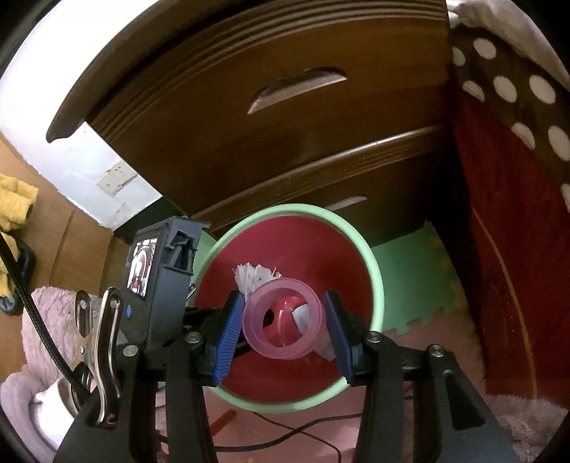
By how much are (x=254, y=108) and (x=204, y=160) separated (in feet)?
0.245

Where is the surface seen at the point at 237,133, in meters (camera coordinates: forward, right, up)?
(0.193, -0.046, 0.101)

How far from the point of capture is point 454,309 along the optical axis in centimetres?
35.0

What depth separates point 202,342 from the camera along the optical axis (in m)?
0.070

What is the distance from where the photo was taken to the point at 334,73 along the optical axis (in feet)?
0.506

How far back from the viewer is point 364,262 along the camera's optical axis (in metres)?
0.206

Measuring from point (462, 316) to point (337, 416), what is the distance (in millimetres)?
333

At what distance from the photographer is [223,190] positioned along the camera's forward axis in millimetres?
253

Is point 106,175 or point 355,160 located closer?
point 355,160

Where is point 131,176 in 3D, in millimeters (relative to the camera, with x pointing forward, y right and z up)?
(570, -494, 201)

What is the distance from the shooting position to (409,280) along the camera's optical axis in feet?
1.374

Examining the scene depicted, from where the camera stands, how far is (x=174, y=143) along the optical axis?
18.1cm

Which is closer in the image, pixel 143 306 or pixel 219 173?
pixel 143 306

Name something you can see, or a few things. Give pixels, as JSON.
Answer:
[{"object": "translucent pink ring", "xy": [283, 322]}]

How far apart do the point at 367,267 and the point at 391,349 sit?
0.474 feet

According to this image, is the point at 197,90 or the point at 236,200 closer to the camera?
the point at 197,90

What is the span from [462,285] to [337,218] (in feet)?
1.198

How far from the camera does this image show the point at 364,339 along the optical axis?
7.1 centimetres
